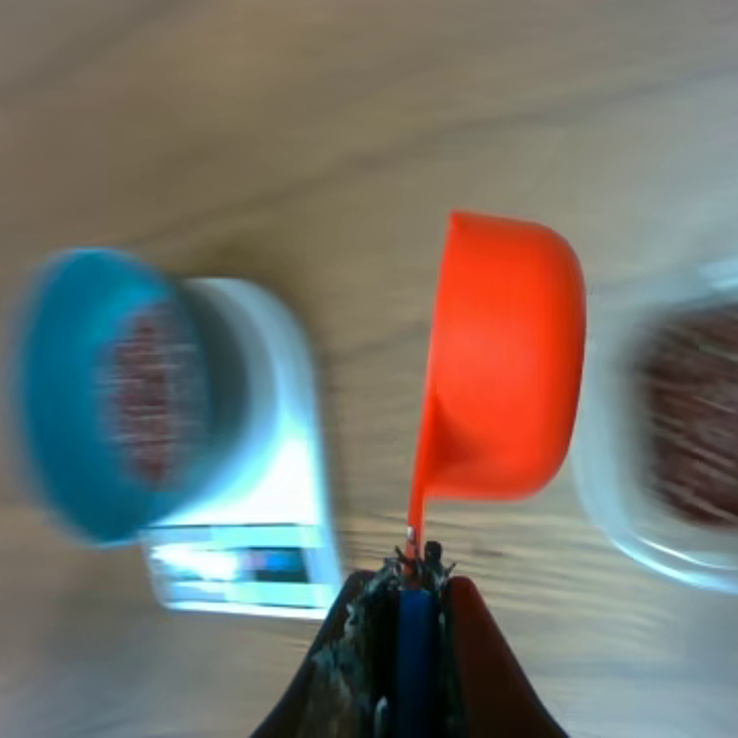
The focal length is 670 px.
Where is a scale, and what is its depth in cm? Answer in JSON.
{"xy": [242, 560], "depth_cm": 43.1}
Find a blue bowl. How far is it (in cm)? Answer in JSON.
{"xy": [97, 285], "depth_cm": 40.8}
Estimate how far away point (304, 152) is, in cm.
41.9
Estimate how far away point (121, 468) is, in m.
0.434
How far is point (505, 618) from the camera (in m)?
0.360
